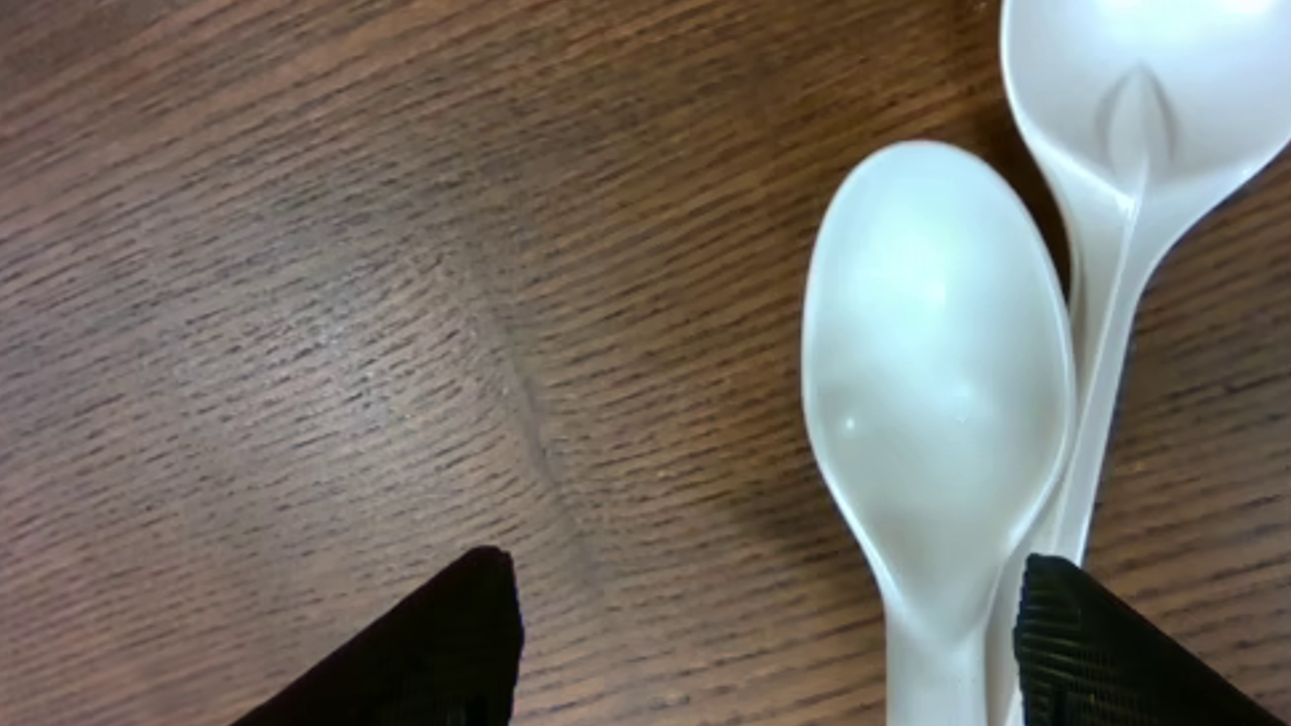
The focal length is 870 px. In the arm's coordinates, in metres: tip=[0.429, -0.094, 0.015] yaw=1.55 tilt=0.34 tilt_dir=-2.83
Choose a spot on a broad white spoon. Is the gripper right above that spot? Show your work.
Broad white spoon: at (938, 331)
Where the gripper would land: (787, 508)
Offset right in the image: about 0.019 m
Offset up in the image: about 0.026 m
Image right, in the arm's axes = (cos(yaw), sin(yaw)) = (cos(1.55), sin(1.55)) = (0.021, 1.000)
Image up, in the arm's axes = (-sin(yaw), cos(yaw)) = (-1.000, 0.021)
Move = offset right * image right + offset up * image up = 0.019 * (0.021, 1.000) + 0.026 * (-1.000, 0.021) = (-0.026, 0.020) m
Target = tip + move = (0.429, -0.094) + (-0.026, 0.020) = (0.403, -0.074) m
Distance to move = sqrt((-0.026)^2 + 0.020^2) = 0.033 m
Lined up (within 0.02 m)? 0.033 >= 0.02, so no
